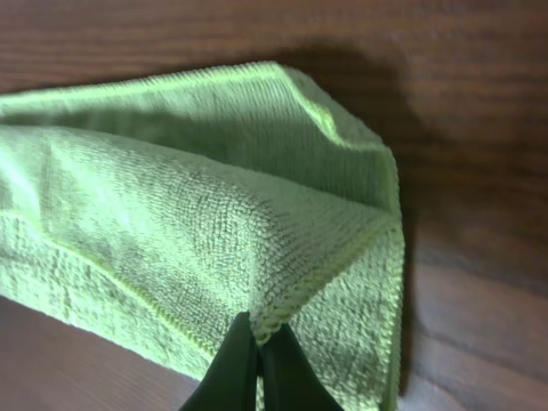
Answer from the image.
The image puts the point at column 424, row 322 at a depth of 5 in.
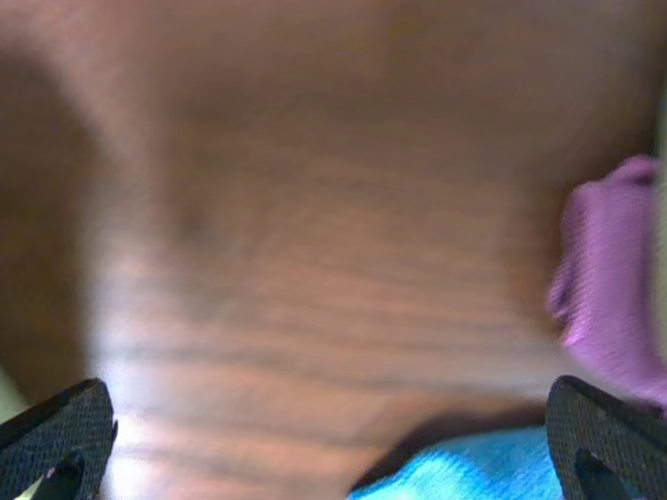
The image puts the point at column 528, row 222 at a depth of 7 in.
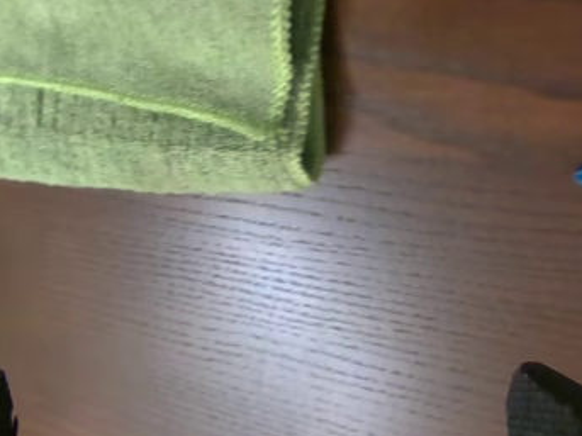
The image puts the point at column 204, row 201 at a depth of 8 in.
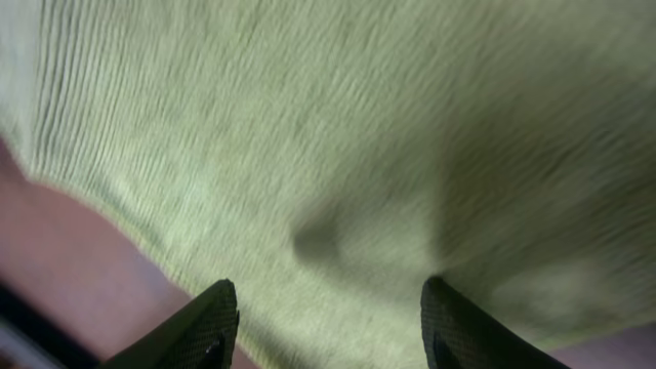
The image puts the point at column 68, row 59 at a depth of 4 in.
